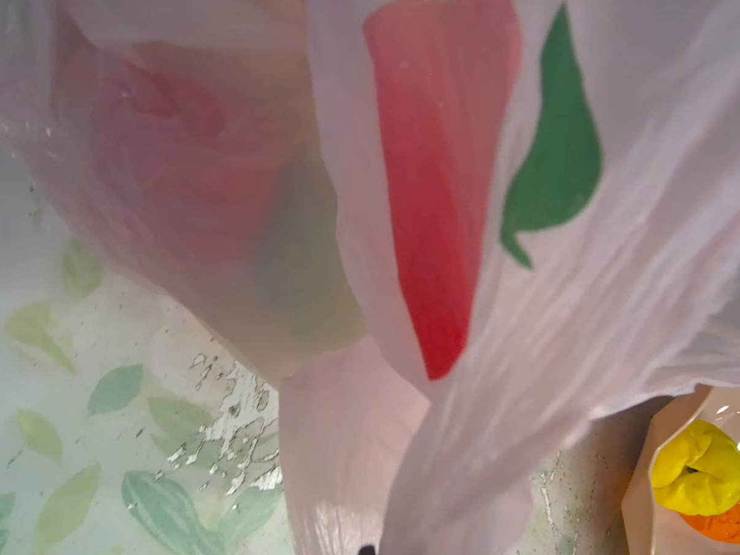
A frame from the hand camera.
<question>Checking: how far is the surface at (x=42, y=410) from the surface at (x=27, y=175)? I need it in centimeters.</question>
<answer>9.2</answer>
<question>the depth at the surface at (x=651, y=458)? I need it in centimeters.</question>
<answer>28.9</answer>
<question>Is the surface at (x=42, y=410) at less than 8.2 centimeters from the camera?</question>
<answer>No.</answer>
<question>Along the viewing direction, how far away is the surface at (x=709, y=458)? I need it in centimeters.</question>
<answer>29.4</answer>
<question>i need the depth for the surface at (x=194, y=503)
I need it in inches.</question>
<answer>7.9</answer>
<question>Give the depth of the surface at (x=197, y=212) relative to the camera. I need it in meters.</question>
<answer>0.193</answer>
